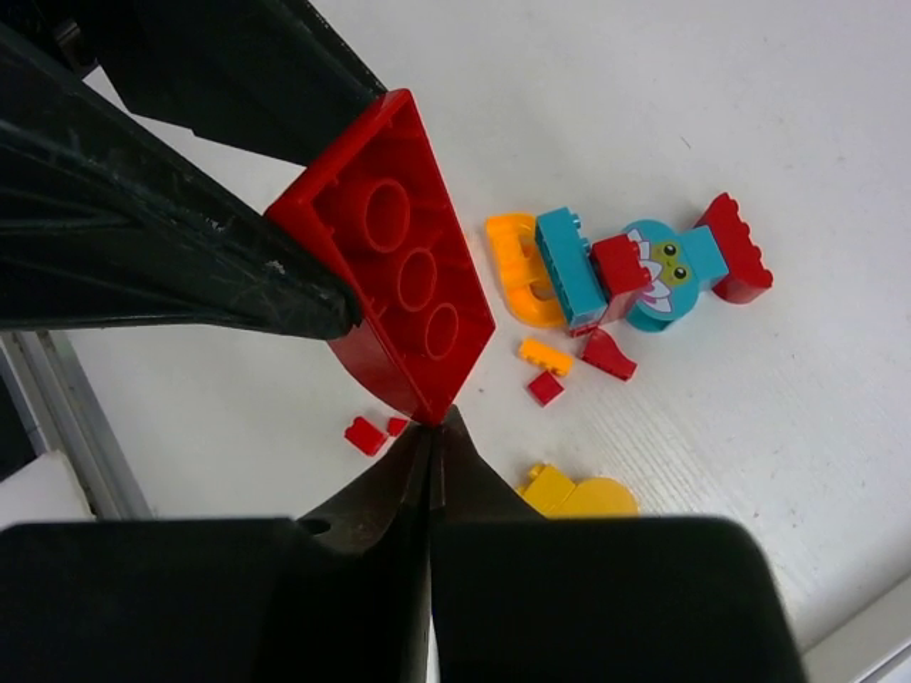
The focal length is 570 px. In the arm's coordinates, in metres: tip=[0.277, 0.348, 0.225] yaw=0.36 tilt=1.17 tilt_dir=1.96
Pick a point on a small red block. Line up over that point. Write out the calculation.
Small red block: pixel (362, 433)
Where the gripper would land: (438, 418)
Gap right in the image ≈ -0.066 m
Gap up in the image ≈ 0.023 m (measured in the arm's xy plane; from this camera angle, the point appears below the landing spot)
Image right, in the arm's axes = (cos(yaw), sin(yaw)) = (cos(0.36), sin(0.36)) = (0.936, 0.352)
Image up, in the arm's axes = (-sin(yaw), cos(yaw)) = (-0.352, 0.936)
Move = gap right × image right + gap up × image up = -0.066 × (0.936, 0.352) + 0.023 × (-0.352, 0.936) = (-0.070, -0.002) m
Goal = tip + move = (0.277, 0.348) + (-0.070, -0.002) = (0.207, 0.346) m
Distance to move = √((-0.070)² + (-0.002)²) = 0.070 m
Lined up before the move (within 0.02 m)? 0.070 ≥ 0.02, so no
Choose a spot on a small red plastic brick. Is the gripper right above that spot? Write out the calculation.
Small red plastic brick: pixel (602, 352)
Where the gripper would land: (438, 418)
Gap right in the image ≈ 0.078 m
Gap up in the image ≈ 0.067 m
Image right, in the arm's axes = (cos(yaw), sin(yaw)) = (cos(0.36), sin(0.36)) = (0.936, 0.352)
Image up, in the arm's axes = (-sin(yaw), cos(yaw)) = (-0.352, 0.936)
Move = gap right × image right + gap up × image up = 0.078 × (0.936, 0.352) + 0.067 × (-0.352, 0.936) = (0.049, 0.090) m
Goal = tip + move = (0.277, 0.348) + (0.049, 0.090) = (0.326, 0.438) m
Distance to move = √(0.049² + 0.090²) = 0.102 m
Lined up (within 0.02 m)? 0.102 ≥ 0.02, so no
